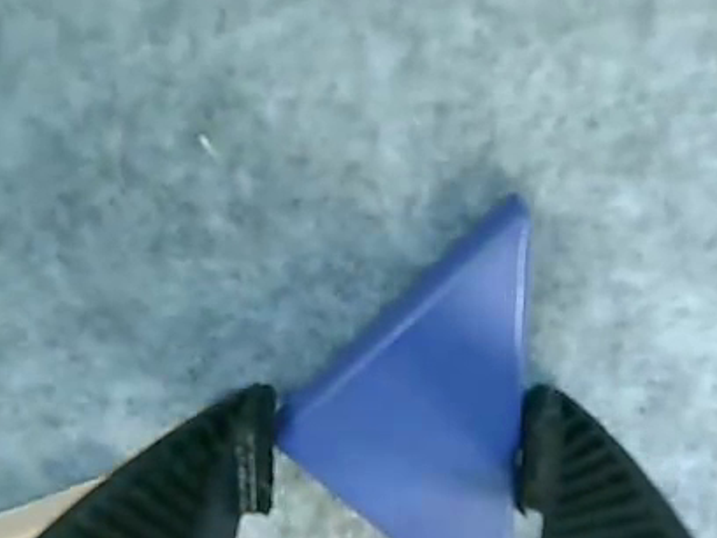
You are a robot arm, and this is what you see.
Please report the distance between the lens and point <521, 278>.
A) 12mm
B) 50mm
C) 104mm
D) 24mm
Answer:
C
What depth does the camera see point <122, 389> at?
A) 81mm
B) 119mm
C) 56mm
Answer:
B
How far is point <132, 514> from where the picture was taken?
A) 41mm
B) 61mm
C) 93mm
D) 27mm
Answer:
C
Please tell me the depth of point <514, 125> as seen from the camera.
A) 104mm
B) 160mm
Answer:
A
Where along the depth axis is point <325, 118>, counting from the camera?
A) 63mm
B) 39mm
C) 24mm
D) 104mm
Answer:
D
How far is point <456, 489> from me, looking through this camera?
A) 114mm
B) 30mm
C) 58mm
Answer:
A
